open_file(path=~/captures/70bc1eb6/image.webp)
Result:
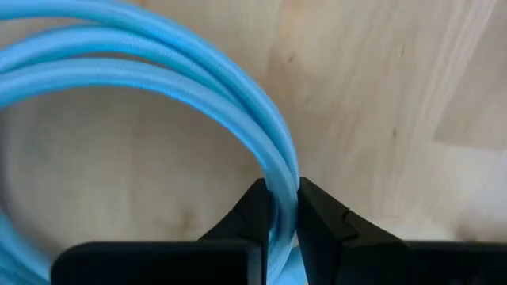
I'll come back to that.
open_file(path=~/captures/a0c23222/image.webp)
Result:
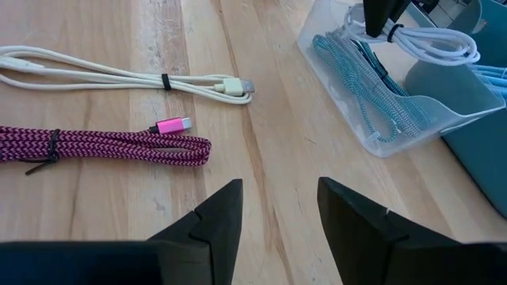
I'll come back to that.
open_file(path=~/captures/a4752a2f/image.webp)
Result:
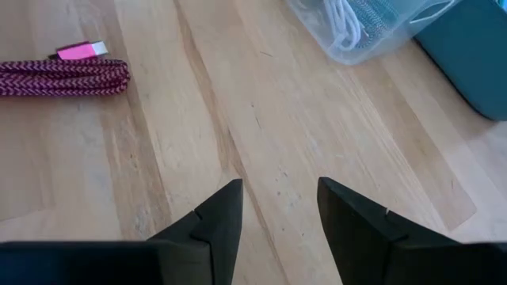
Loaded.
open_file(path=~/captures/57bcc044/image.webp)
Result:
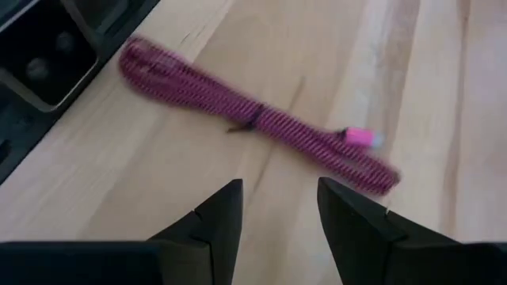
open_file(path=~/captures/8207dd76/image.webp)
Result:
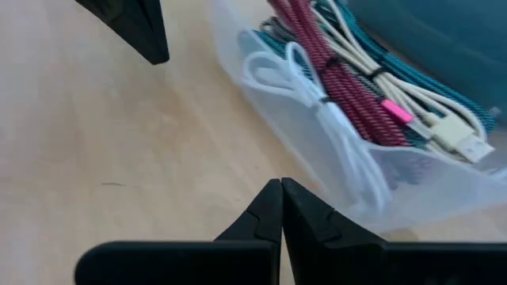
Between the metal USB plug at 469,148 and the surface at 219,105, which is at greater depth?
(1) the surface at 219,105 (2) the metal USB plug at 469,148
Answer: 1
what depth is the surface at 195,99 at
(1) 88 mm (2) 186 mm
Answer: 2
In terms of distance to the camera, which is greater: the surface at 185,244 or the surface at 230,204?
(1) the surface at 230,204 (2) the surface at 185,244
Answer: 1
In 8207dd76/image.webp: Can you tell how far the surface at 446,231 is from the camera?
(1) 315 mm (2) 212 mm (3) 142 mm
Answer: 3
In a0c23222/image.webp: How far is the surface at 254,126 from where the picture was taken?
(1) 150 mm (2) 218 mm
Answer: 2
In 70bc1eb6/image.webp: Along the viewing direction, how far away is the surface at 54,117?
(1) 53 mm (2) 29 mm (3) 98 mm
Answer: 3
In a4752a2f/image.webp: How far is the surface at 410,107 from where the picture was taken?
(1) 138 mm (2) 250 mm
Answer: 2
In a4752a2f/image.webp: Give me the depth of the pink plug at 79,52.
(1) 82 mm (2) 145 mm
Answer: 2
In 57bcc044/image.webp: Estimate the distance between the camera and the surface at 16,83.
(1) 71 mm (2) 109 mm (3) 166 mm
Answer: 2
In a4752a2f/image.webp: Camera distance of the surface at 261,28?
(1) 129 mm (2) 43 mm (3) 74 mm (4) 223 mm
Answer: 4
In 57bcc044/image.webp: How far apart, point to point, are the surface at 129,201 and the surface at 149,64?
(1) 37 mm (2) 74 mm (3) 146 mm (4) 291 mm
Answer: 2
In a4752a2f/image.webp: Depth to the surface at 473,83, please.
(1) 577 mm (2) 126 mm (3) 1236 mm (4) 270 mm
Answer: 4
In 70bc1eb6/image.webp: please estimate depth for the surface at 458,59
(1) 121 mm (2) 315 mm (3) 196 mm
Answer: 1
